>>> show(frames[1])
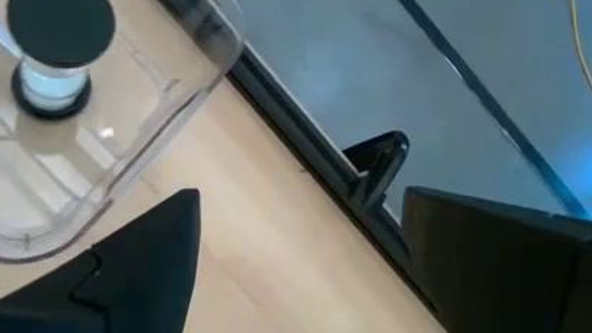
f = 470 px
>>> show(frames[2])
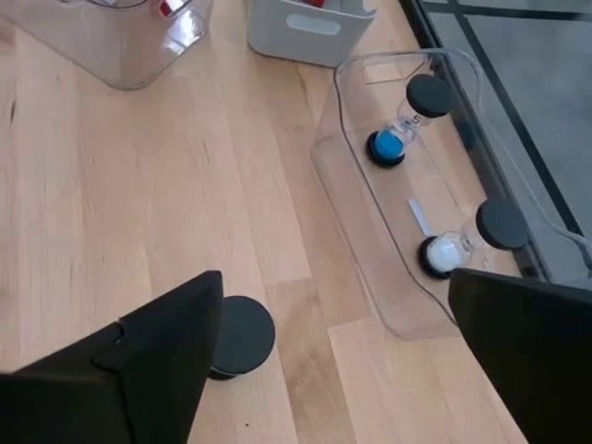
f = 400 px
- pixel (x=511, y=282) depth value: 0.08 metres
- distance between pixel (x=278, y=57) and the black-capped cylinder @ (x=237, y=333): 0.35 metres
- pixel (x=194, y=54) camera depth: 0.44 metres
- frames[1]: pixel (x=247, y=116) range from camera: 0.36 metres
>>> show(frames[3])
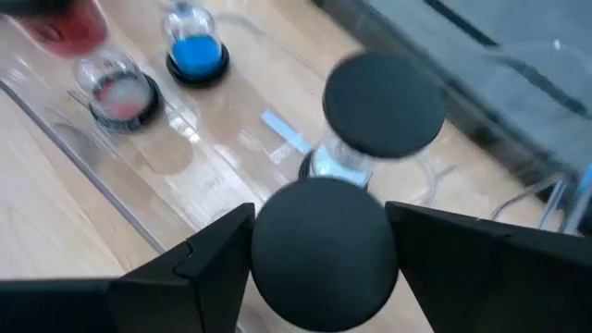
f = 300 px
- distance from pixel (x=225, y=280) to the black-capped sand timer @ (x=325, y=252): 0.03 metres
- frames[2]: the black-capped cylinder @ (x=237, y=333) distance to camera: 0.24 metres
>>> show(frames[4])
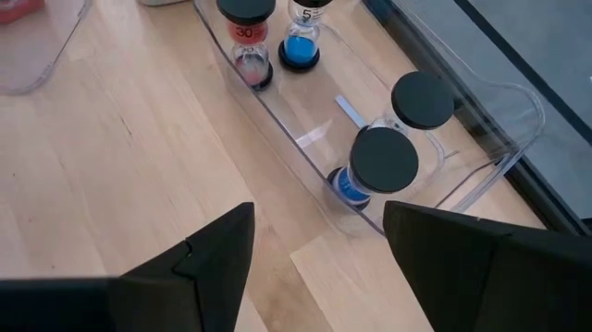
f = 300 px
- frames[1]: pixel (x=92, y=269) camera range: 0.07 metres
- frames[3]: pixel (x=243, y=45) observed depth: 0.25 metres
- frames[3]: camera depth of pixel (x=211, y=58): 0.22 metres
